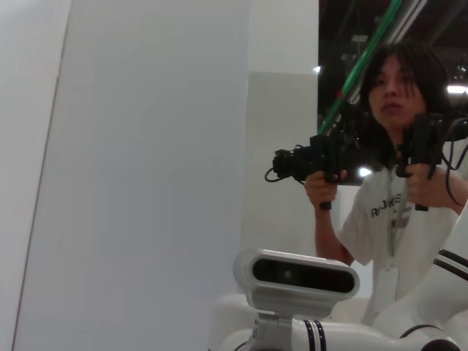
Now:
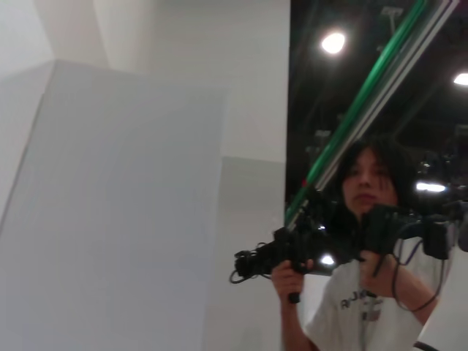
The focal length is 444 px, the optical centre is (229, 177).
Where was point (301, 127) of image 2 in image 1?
[336, 33]
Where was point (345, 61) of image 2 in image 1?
out of view
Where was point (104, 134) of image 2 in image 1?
[131, 59]
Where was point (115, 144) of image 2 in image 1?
[142, 68]
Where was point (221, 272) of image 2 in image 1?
[256, 187]
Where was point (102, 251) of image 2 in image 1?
[139, 173]
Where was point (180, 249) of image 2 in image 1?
[212, 169]
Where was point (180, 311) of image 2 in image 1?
[216, 224]
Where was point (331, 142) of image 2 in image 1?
[368, 48]
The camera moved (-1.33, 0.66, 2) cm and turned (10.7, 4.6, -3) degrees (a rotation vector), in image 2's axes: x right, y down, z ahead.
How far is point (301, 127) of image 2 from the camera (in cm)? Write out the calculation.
Same point in image 1: (336, 33)
Lens distortion: small
Corrected for the turn = (336, 33) rotated by (-10.7, -4.6, 3) degrees = (300, 126)
Parallax in x = 300 - 301 = -1 px, too small to triangulate
Depth ≈ 461.9 cm
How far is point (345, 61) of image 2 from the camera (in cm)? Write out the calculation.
Same point in image 1: out of view, so can't triangulate
Depth ≈ 369.6 cm
